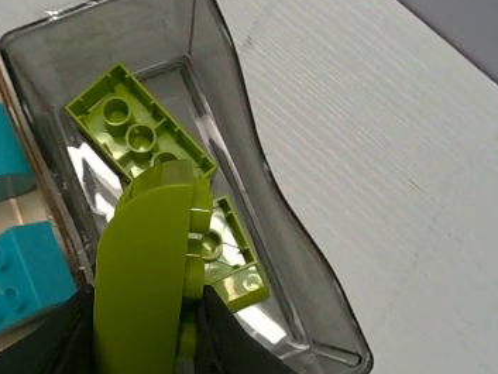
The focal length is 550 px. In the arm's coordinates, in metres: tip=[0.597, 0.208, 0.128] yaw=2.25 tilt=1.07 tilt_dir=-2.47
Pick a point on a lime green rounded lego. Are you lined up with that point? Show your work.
Lime green rounded lego: at (146, 271)
Where the gripper would land, going straight down: (147, 298)
Offset right in the image ≈ 0.000 m
Offset up in the image ≈ 0.004 m
Image right, in the arm's axes = (cos(yaw), sin(yaw)) = (cos(2.25), sin(2.25)) = (-0.628, 0.778)
Image up, in the arm's axes = (-sin(yaw), cos(yaw)) = (-0.778, -0.628)
Move = offset right · image right + offset up · image up = 0.000 · (-0.628, 0.778) + 0.004 · (-0.778, -0.628) = (-0.003, -0.003) m
Goal = tip + move = (0.597, 0.208) + (-0.003, -0.003) = (0.594, 0.205) m
Distance to move = √((-0.003)² + (-0.003)²) = 0.004 m
Lined up (within 0.02 m)? 0.004 < 0.02, so yes
